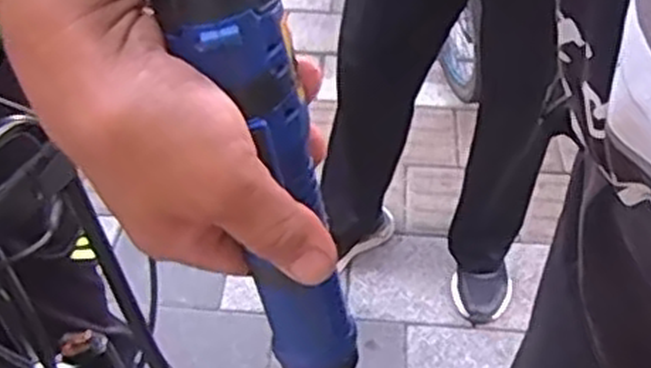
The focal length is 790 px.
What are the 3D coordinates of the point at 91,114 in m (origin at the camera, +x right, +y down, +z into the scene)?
(-0.081, -0.024, 0.276)

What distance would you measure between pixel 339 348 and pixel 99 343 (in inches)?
9.46

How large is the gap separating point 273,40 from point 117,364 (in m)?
0.34

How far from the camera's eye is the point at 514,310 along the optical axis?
1504 mm

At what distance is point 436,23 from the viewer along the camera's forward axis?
128.2 centimetres

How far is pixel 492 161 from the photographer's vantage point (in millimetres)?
1356

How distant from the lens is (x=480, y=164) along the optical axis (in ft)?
4.50

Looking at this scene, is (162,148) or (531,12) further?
(531,12)

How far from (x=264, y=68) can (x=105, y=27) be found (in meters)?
0.06

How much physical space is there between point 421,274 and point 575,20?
4.271 feet

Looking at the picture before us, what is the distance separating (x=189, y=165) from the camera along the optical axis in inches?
11.19

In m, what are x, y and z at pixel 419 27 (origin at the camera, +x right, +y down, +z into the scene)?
(0.149, -0.249, 1.276)

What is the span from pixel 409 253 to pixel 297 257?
4.405 ft

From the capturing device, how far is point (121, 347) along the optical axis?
573 millimetres

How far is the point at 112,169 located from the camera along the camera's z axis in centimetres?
28.8

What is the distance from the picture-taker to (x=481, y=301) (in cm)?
151.2

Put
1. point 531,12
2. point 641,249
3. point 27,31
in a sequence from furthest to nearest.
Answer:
point 531,12 > point 641,249 > point 27,31

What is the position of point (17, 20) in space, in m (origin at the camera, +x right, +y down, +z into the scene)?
(-0.106, -0.056, 0.274)

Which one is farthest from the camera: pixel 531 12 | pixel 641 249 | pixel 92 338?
pixel 531 12

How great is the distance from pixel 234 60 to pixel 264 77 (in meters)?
0.02

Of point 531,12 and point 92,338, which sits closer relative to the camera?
point 92,338

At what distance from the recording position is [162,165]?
0.28 m

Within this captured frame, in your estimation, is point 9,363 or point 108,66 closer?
point 108,66
